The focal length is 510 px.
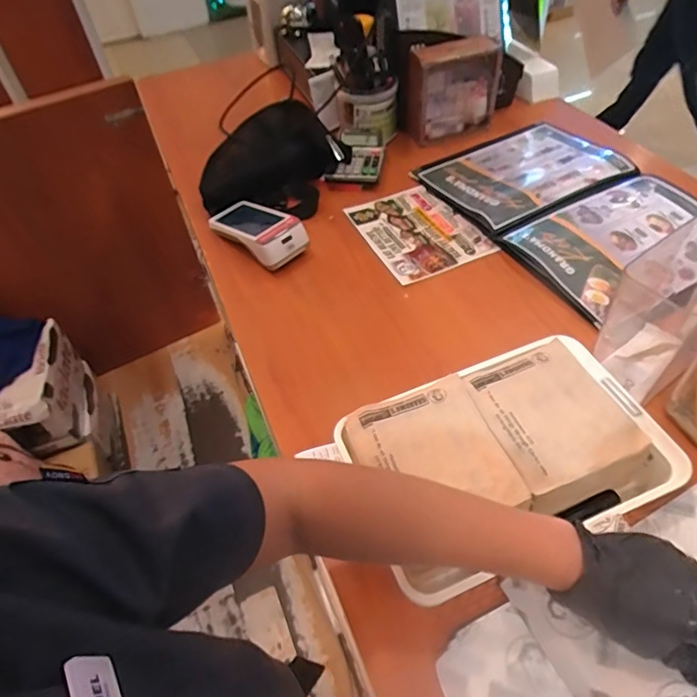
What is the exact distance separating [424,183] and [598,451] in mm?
578

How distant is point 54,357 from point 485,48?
4.096 ft

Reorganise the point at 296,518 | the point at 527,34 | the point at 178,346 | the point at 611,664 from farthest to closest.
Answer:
the point at 178,346, the point at 527,34, the point at 611,664, the point at 296,518

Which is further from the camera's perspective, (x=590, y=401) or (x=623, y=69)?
(x=623, y=69)

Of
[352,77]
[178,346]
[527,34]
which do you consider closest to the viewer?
[352,77]

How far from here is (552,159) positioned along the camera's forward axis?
0.884 meters

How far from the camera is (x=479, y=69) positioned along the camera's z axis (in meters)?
0.982

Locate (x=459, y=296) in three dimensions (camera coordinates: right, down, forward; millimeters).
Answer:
(156, -72, 709)

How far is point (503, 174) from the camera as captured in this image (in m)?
0.871

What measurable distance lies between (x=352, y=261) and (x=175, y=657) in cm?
57.6

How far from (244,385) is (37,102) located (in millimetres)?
994

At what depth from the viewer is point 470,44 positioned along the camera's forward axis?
91.2 centimetres

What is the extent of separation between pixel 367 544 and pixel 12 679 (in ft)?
0.689

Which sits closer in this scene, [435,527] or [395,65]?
[435,527]

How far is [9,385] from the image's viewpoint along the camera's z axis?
125.3cm

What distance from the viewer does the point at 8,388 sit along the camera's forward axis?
124.9cm

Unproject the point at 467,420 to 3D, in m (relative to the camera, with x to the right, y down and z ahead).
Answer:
(0.117, 0.070, 0.496)

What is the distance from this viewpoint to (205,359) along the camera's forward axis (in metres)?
1.804

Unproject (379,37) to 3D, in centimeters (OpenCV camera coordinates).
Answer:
(5.7, -56.8, 92.3)

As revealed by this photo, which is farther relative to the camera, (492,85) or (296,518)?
(492,85)

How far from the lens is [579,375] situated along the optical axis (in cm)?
52.0

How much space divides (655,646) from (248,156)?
80.3 cm

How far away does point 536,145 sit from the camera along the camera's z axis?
93.3cm
